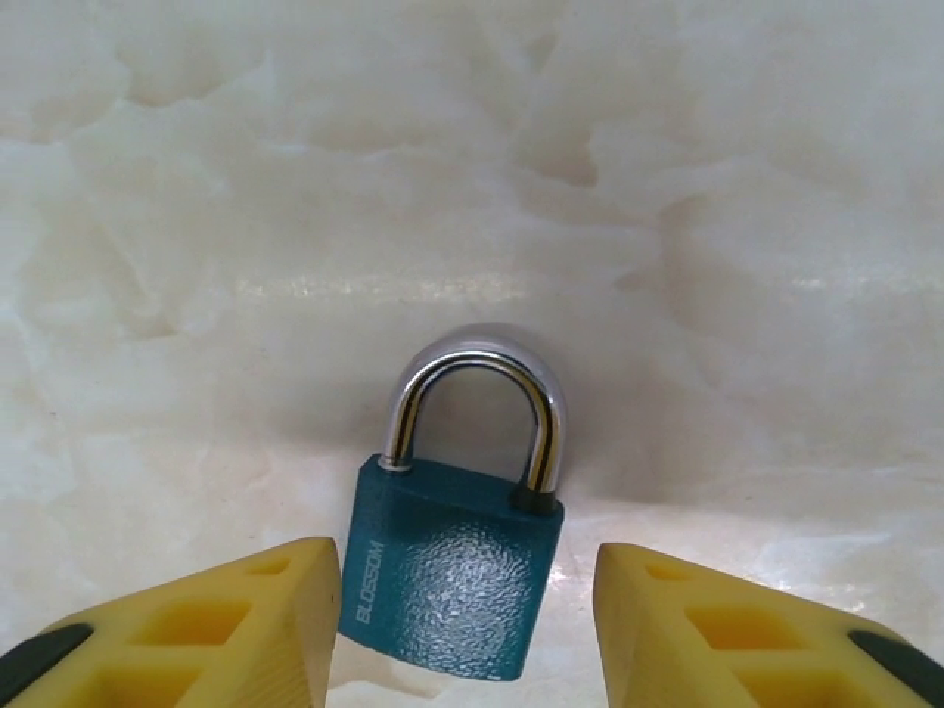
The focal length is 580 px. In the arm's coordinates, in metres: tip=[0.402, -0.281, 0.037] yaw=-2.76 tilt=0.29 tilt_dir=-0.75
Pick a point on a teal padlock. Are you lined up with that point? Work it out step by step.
Teal padlock: pixel (449, 567)
Spot straight below the gripper: (472, 547)
Error right in the picture ~ -0.004 m
Error up in the picture ~ -0.004 m
Picture right, in the arm's axes = (cos(yaw), sin(yaw)) = (cos(-2.76), sin(-2.76)) = (-0.928, -0.372)
Picture up, in the arm's axes = (-sin(yaw), cos(yaw)) = (0.372, -0.928)
Move = error right * picture right + error up * picture up = -0.004 * (-0.928, -0.372) + (-0.004) * (0.372, -0.928) = (0.002, 0.005) m
Target = tip + move = (0.402, -0.281) + (0.002, 0.005) = (0.404, -0.276) m
Length of the move = sqrt(0.002**2 + 0.005**2) = 0.005 m
Lined up (within 0.02 m)? 0.005 < 0.02, so yes
